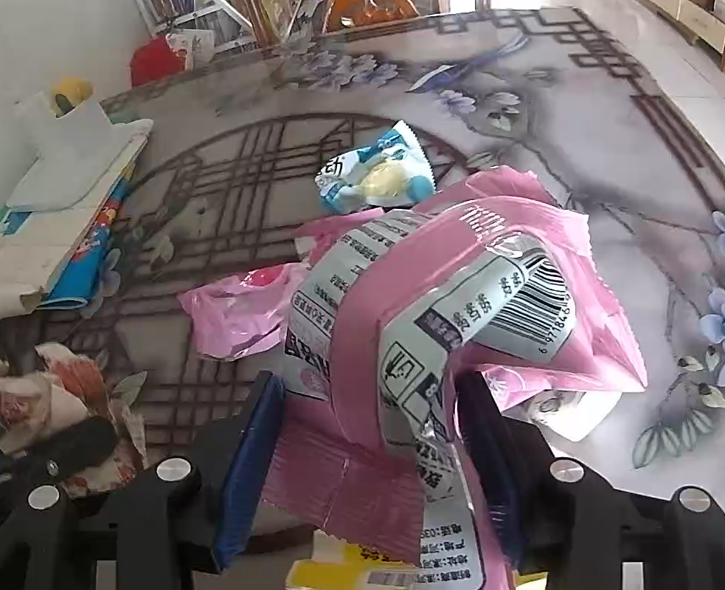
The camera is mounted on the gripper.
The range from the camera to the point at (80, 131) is 43.7 cm.
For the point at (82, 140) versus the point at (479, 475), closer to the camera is the point at (479, 475).
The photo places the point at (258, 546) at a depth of 22.6 cm.
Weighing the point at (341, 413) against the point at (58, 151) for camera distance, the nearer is the point at (341, 413).
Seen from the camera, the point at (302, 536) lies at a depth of 22.6 cm.
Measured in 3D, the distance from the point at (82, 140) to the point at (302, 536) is 49.1 cm.
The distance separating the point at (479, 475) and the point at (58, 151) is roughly 63.5 cm.
